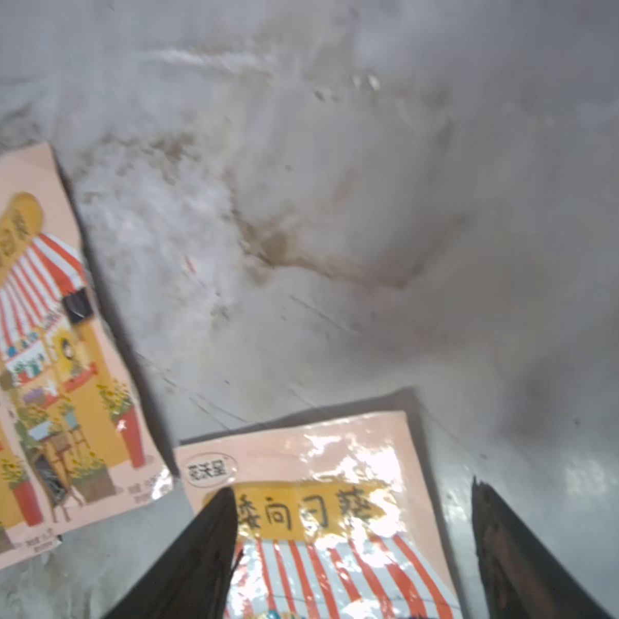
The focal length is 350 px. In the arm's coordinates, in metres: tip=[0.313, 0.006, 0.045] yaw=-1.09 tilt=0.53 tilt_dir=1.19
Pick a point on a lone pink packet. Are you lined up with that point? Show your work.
Lone pink packet: at (322, 515)
Going straight down, the gripper lands at: (387, 455)
Gap right in the picture ≈ -0.027 m
Gap up in the picture ≈ -0.028 m
Picture right, in the arm's axes = (cos(yaw), sin(yaw)) = (cos(-1.09), sin(-1.09)) = (0.462, -0.887)
Picture up, in the arm's axes = (-sin(yaw), cos(yaw)) = (0.887, 0.462)
Move = gap right × picture right + gap up × picture up = -0.027 × (0.462, -0.887) + (-0.028) × (0.887, 0.462) = (-0.037, 0.011) m
Goal = tip + move = (0.313, 0.006) + (-0.037, 0.011) = (0.276, 0.017) m
Length of the move = √((-0.037)² + 0.011²) = 0.039 m
Lined up (within 0.02 m)? 0.039 ≥ 0.02, so no
